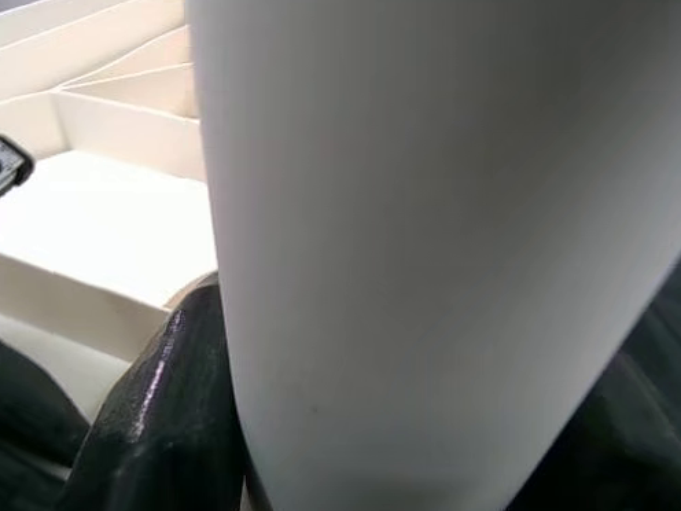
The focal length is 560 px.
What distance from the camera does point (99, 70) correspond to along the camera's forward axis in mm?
357

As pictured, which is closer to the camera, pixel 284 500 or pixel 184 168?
pixel 284 500

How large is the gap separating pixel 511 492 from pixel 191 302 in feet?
0.143

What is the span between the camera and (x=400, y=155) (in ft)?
0.153

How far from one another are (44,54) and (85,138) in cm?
11.5

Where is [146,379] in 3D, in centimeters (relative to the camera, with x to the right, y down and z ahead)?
(-2.1, 1.4, 6.0)

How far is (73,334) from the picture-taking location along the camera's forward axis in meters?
0.196

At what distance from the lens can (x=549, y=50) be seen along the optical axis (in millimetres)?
41

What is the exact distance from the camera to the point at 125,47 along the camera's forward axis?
1.360 feet

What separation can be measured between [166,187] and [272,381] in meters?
0.246

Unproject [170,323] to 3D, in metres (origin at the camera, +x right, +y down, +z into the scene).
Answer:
(-0.021, 0.008, 0.069)

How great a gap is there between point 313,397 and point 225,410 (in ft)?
0.037

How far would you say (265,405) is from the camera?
58mm

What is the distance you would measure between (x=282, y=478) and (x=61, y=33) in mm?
413

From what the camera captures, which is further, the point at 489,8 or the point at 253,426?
the point at 253,426

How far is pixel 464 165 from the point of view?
4.6cm

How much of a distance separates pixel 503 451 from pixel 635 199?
27 millimetres

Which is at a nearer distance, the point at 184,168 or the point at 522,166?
the point at 522,166

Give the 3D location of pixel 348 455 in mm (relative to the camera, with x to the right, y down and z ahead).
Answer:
(1, 20, 56)

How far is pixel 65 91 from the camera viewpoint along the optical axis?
31.1cm

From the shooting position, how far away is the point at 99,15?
40.4 centimetres

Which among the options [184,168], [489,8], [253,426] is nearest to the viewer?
[489,8]

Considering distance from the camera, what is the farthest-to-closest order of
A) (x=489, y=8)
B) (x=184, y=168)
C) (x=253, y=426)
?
(x=184, y=168) → (x=253, y=426) → (x=489, y=8)
